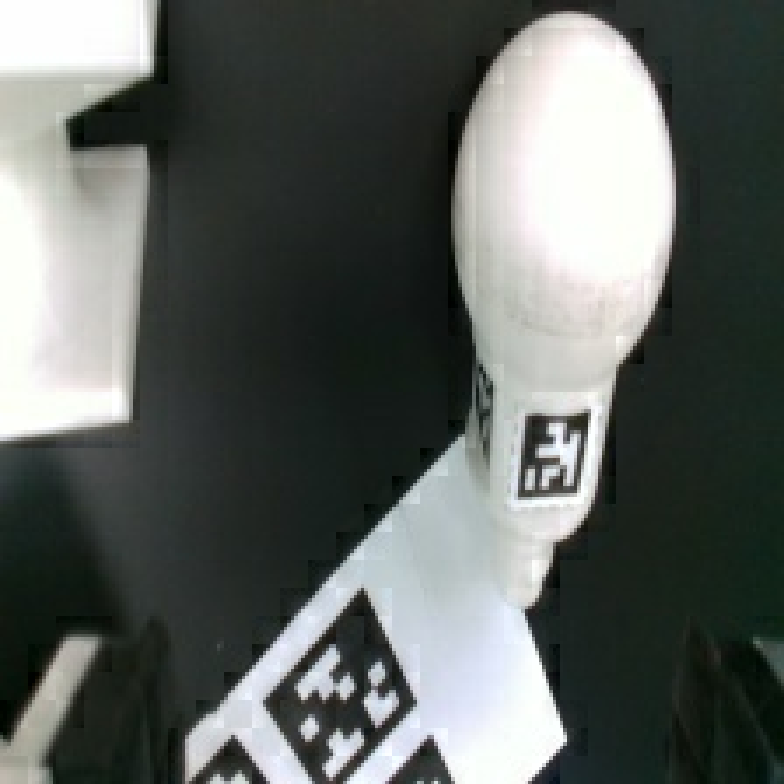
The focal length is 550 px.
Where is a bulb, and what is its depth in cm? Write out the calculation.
Position in the image: (565, 201)
Edges: (470, 309), (649, 309)
Apparent size = 649 − 470 = 179 px
Actual size ≈ 4.5 cm
Depth = focal length × actual size ÷ apparent size = 550 × 4.5 ÷ 179 = 13.8 cm
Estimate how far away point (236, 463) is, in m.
0.189
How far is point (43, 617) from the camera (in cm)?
18.5
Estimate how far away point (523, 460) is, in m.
0.170
